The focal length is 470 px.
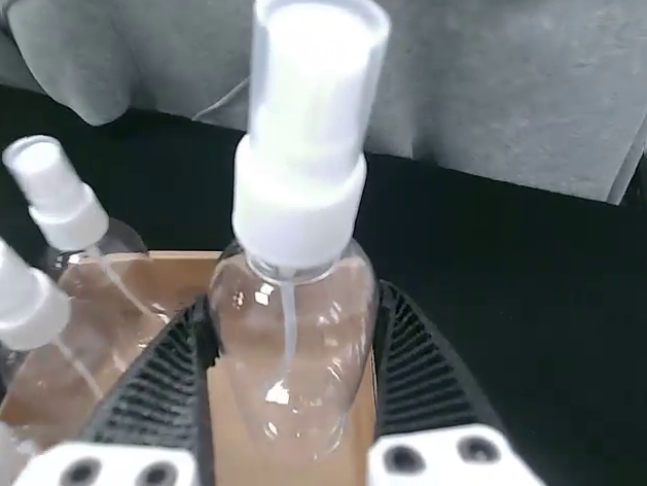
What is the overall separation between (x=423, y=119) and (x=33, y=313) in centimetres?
28.9

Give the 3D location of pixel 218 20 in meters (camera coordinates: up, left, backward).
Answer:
(0.147, 0.069, -0.307)

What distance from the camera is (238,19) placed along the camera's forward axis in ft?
0.99

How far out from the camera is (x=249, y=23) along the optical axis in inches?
11.96

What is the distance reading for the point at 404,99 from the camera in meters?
0.34

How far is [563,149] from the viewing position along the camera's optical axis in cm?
34.4

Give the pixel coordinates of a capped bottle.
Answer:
(293, 345)

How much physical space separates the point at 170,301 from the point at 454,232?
0.625 feet

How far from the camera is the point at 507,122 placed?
33.9 centimetres

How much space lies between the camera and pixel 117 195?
345 millimetres

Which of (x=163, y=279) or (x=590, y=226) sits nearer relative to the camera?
(x=163, y=279)

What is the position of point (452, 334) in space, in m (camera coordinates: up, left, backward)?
(-0.053, -0.075, -0.274)

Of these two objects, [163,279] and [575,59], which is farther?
[575,59]

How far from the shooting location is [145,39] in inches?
13.17

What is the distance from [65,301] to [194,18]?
21.9 cm

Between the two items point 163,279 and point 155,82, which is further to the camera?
point 155,82

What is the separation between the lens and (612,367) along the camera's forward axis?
26.0 cm

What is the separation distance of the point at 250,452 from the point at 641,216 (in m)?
0.30
